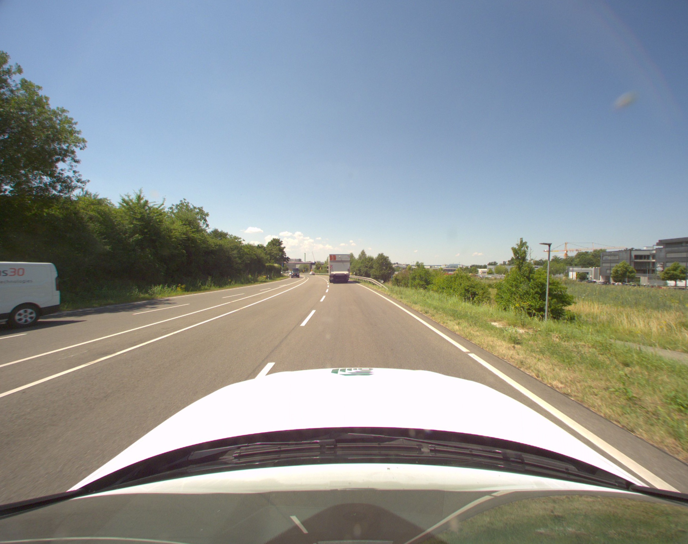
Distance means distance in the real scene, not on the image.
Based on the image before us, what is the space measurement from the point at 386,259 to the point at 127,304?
58438mm

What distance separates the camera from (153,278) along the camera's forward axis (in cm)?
2124

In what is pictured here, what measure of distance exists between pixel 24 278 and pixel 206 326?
5.62 metres

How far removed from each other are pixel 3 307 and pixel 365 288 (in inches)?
762

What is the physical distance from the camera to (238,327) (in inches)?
286

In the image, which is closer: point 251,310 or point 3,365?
point 3,365

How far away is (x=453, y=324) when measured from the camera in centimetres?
721

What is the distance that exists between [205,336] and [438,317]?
6.60 meters

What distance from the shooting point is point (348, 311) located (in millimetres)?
10029

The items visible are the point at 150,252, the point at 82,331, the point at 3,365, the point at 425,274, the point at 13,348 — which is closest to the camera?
the point at 3,365

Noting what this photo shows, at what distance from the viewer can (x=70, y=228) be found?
15539 mm

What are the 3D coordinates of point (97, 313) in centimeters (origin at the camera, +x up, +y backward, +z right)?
(-172, -1044, -1017)

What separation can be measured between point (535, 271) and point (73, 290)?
25.4 m

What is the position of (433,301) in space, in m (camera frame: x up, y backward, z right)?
(-1.48, -12.35, 4.05)

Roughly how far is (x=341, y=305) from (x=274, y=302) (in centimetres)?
375

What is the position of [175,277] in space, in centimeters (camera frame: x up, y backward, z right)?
(-68, -2480, -1674)

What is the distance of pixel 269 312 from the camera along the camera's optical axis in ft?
33.0

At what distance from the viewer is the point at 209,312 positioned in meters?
10.2

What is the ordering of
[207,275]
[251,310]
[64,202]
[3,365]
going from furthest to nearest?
[207,275], [64,202], [251,310], [3,365]

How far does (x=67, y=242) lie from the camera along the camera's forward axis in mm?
14611

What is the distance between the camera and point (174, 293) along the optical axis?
61.9 feet

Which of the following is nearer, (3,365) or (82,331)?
(3,365)

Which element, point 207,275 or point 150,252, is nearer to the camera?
point 150,252
